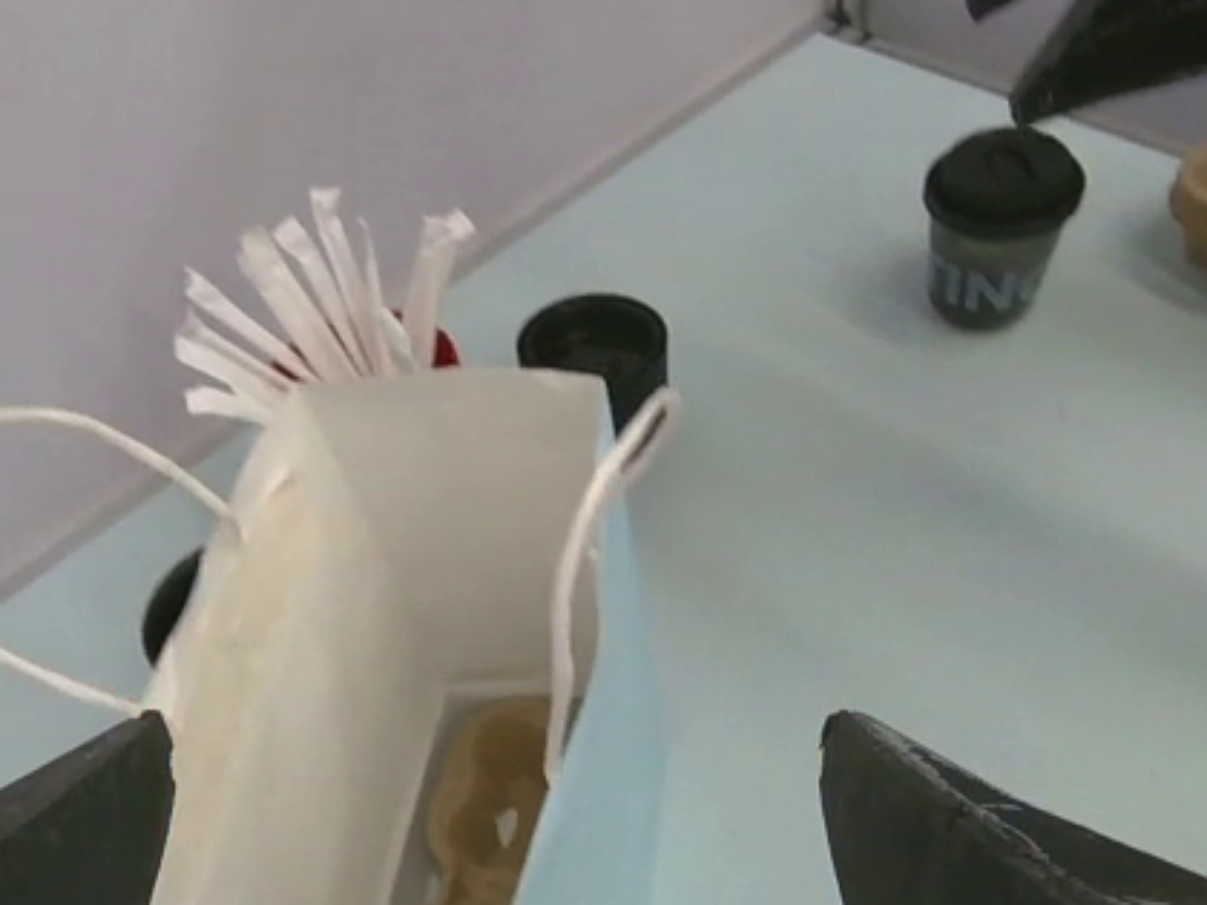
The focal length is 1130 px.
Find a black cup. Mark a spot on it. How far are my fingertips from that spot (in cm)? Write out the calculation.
Where the fingertips would meet: at (490, 748), depth ≈ 14.9 cm
Black cup: at (1001, 196), depth ≈ 63.6 cm
Ahead = object depth - fingertip depth = 63.6 - 14.9 = 48.7 cm
Right of the fingertips ≈ 28.6 cm
Down from the fingertips ≈ -25.7 cm
Distance = √(ahead² + right² + down²) = √(48.7² + 28.6² + (-25.7)²) = 62.0 cm
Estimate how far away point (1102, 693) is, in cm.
56.4
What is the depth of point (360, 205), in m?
0.783
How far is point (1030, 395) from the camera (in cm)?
68.4
